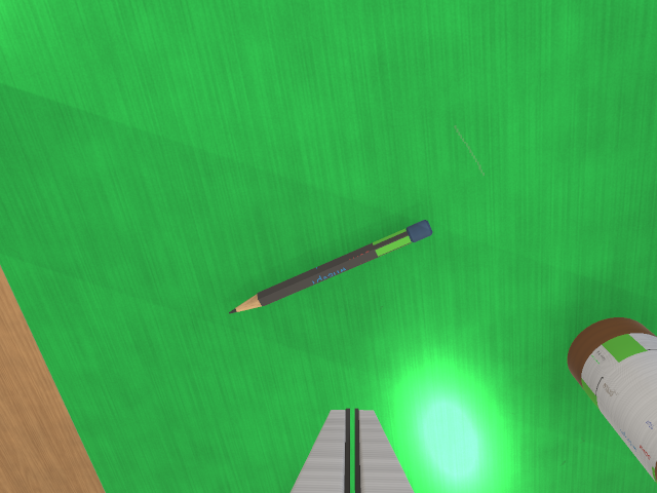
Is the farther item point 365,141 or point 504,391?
point 504,391

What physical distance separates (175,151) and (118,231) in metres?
0.05

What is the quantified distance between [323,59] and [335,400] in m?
0.17

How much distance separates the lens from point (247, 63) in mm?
190

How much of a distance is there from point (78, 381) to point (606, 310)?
282 millimetres

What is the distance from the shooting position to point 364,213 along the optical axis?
0.702 feet

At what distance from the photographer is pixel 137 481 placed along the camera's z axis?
27.7cm

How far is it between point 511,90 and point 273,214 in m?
0.12

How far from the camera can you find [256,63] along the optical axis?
190 mm

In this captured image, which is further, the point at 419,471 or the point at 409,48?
the point at 419,471

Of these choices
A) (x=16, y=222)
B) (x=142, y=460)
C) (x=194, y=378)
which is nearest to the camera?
(x=16, y=222)

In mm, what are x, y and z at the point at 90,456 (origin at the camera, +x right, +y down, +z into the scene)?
(-141, 124, 270)

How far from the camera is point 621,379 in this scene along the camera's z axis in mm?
202

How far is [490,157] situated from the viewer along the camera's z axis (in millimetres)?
204

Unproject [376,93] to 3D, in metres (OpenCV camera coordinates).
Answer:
(0.020, -0.065, 0.194)

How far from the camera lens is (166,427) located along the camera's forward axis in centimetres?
26.2

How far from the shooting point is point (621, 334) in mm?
221

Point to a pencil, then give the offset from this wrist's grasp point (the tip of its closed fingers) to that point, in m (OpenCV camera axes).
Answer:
(338, 265), offset (-0.001, -0.036, 0.099)
